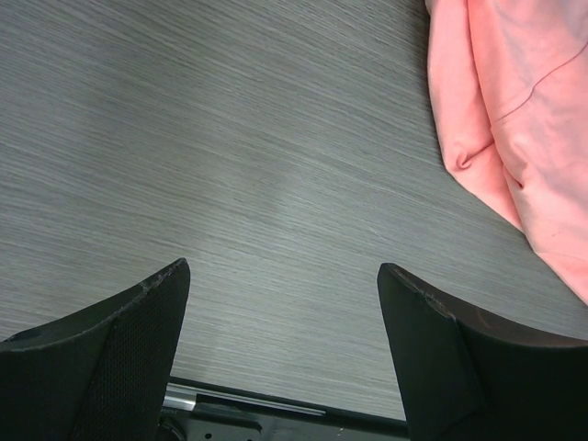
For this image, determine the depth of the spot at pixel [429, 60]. 29 centimeters
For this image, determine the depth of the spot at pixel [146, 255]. 30 centimeters
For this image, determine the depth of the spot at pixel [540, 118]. 33 centimeters
